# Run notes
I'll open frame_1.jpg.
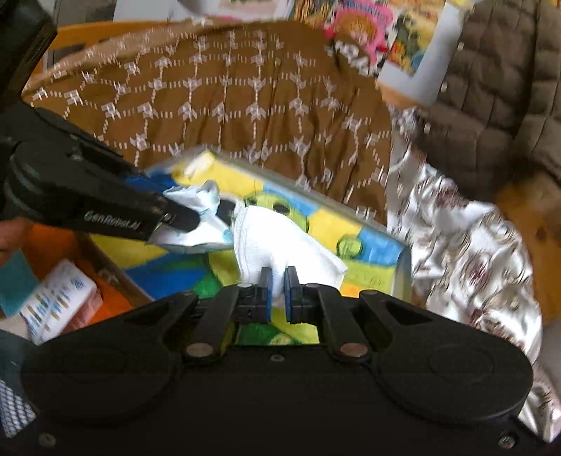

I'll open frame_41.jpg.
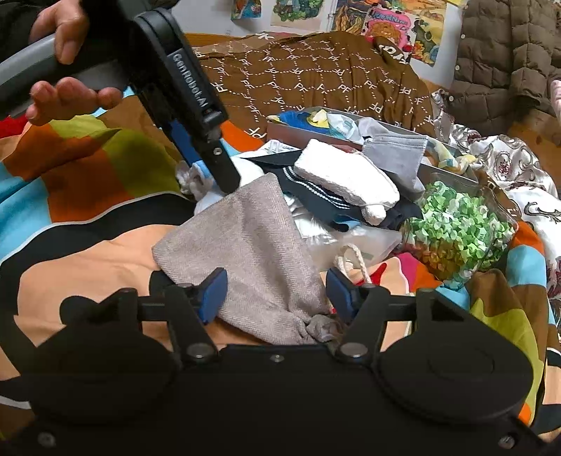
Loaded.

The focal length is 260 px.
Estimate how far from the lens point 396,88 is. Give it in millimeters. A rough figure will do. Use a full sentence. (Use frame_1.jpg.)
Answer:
Measured from the camera, point 396,88 is 815 mm away.
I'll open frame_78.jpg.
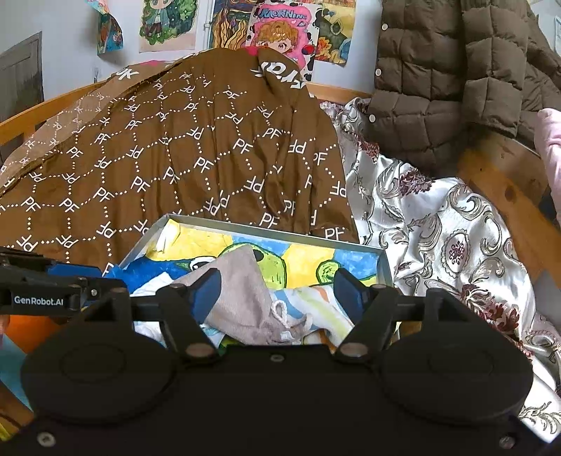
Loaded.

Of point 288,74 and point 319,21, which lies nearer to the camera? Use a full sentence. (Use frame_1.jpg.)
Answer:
Between point 319,21 and point 288,74, the nearer to the camera turns out to be point 288,74.
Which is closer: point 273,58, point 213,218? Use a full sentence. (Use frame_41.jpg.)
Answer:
Comparing point 273,58 with point 213,218, the nearer to the camera is point 213,218.
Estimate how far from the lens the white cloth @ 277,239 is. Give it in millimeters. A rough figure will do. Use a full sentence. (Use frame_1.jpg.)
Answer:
The photo places the white cloth @ 277,239 at a depth of 151 mm.
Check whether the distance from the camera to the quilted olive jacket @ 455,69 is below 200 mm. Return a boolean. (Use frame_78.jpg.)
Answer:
False
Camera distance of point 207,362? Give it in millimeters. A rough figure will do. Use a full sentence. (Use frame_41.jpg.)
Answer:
Point 207,362 sits 53 mm from the camera.
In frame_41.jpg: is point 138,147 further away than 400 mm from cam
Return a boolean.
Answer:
False
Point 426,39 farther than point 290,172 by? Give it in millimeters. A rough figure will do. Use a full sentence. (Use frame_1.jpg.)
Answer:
Behind point 290,172, at a greater camera distance, sits point 426,39, by 209 mm.
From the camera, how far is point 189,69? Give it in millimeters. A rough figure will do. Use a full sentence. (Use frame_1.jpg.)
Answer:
Point 189,69 is at a depth of 470 mm.
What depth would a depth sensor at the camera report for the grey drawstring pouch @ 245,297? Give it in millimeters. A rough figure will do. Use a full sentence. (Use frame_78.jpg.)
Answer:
The distance from the camera to the grey drawstring pouch @ 245,297 is 259 mm.
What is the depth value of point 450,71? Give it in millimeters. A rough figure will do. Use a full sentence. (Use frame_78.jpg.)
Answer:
Point 450,71 has a depth from the camera of 432 mm.
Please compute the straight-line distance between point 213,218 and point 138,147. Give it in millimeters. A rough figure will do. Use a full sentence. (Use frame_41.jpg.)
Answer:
Taking depth into account, point 213,218 and point 138,147 are 169 mm apart.
